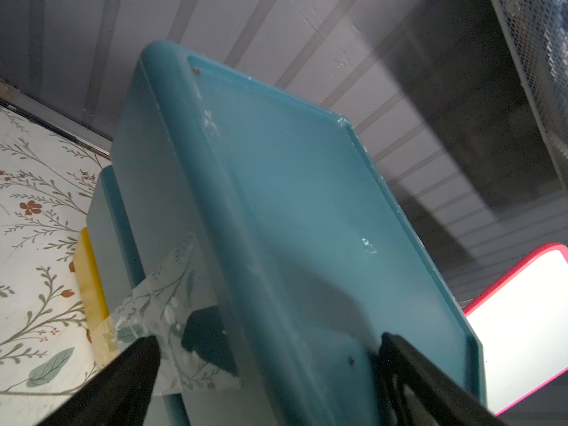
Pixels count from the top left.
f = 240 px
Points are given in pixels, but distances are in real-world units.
Question: Distance, the point at <147, 124> to the point at <383, 319>?
Answer: About 130 millimeters.

Question: Please tell me whether the point at <89, 40> or the point at <383, 319> is farther from the camera.
Answer: The point at <89, 40>.

Question: Depth to the point at <325, 81>, please.
Answer: About 274 millimeters.

